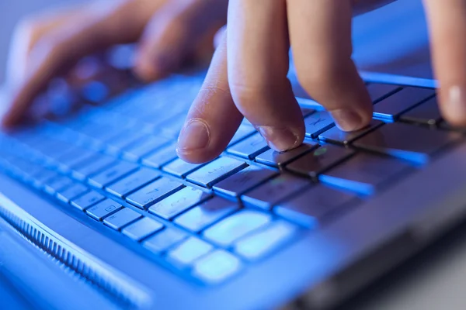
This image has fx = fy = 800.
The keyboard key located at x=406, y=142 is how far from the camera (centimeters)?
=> about 23.6 cm
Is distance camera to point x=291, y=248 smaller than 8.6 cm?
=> no
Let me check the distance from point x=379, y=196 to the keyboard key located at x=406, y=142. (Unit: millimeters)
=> about 27 mm
